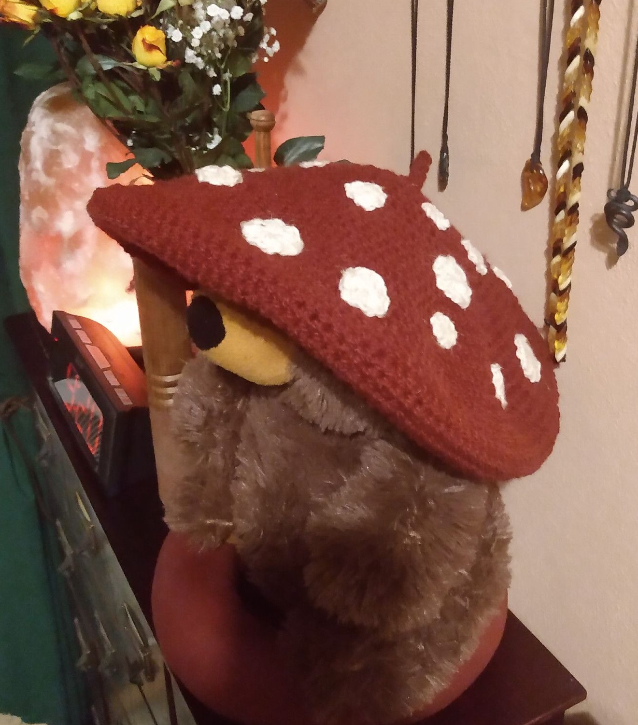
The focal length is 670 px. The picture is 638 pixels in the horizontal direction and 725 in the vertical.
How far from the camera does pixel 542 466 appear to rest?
0.58 metres

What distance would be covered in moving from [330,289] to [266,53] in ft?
1.92

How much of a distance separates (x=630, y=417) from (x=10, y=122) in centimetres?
98

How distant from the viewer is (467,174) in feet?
2.00

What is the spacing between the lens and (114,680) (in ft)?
3.17

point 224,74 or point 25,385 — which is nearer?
point 224,74

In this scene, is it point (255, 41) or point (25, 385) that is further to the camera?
point (25, 385)

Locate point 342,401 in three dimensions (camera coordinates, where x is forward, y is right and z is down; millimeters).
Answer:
(420, 15, 25)

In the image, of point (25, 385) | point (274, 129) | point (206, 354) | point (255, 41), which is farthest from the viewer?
point (25, 385)

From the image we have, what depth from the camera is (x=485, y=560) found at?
0.49 m

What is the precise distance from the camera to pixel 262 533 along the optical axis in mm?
450

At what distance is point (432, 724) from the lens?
54 centimetres

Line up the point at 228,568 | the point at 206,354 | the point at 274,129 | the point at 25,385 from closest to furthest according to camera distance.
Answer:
the point at 206,354 → the point at 228,568 → the point at 274,129 → the point at 25,385

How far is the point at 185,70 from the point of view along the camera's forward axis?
2.44 ft

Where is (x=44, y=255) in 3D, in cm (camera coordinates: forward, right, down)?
(95, -37, -14)

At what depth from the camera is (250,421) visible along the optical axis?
0.49m

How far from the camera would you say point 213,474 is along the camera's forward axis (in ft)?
1.79

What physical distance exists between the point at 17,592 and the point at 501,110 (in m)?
1.12

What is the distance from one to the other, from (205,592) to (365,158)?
1.61 ft

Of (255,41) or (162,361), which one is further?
(255,41)

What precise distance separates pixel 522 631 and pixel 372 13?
0.63 m

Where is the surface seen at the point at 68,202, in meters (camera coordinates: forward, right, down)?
(0.93, -0.33, -0.21)

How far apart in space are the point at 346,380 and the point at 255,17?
564 millimetres
